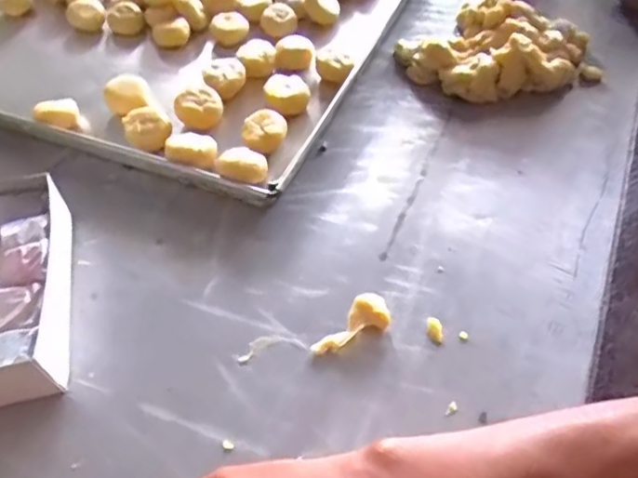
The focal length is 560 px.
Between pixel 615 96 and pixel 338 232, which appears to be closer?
pixel 338 232

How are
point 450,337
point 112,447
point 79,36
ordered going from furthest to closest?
1. point 79,36
2. point 450,337
3. point 112,447

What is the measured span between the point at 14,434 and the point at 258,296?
174 mm

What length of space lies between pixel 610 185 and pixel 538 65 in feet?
0.445

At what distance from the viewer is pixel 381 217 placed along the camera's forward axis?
17.30 inches

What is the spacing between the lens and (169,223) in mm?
446

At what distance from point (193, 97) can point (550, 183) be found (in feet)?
1.031

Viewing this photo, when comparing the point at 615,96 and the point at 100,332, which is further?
the point at 615,96

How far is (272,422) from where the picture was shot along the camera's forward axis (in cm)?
34.2

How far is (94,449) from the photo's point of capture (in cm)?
33.7

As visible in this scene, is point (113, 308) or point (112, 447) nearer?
point (112, 447)

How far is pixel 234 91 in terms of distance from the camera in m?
0.525

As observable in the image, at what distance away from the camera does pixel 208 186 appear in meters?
0.468

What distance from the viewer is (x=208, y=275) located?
0.412 meters

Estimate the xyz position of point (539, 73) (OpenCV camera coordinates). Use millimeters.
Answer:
(206, -154, 520)

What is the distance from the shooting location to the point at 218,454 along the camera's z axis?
0.332 m

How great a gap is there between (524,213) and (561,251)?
41 mm

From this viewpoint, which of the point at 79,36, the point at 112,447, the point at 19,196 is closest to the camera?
the point at 112,447

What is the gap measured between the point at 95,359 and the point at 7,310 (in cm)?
6.3

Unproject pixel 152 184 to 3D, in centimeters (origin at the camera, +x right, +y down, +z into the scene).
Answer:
(-14.3, -4.7, 47.9)

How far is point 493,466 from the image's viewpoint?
269mm

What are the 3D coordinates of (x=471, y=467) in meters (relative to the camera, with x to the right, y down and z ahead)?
(0.074, 0.110, 0.270)

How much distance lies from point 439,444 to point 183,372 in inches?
6.72
